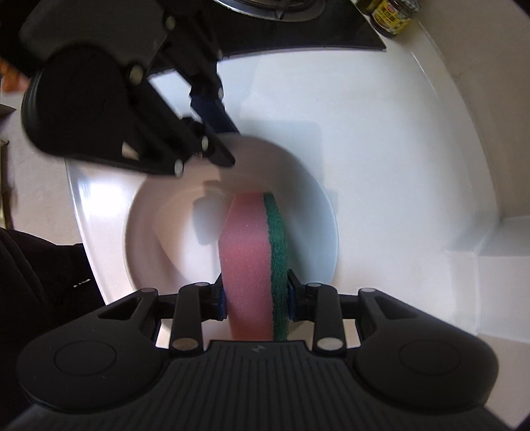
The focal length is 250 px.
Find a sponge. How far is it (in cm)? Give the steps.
Location: (252, 244)
Edges: (221, 267), (287, 266)
Apparent span = √((287 - 221)² + (267 - 266)²) = 66 px
Physical span ≈ 2.8 cm
Distance from the camera = focal length × physical span / apparent span = 250 × 2.8 / 66 = 10.6 cm
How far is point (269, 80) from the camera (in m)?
0.266
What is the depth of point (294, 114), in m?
0.268
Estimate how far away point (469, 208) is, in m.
0.332
